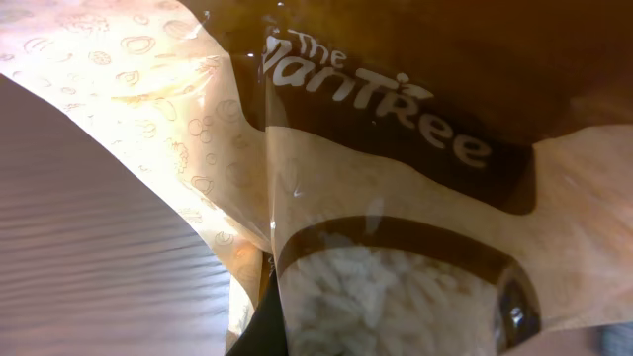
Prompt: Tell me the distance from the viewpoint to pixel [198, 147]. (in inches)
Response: About 5.5 in.

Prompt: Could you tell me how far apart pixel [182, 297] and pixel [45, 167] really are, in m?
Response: About 0.091 m.

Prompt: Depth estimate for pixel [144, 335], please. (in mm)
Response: About 169 mm.

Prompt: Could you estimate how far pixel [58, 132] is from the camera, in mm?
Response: About 149 mm.

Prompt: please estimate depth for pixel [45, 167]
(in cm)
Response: About 15.4 cm.

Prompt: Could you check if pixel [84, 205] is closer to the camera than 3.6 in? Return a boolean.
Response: False

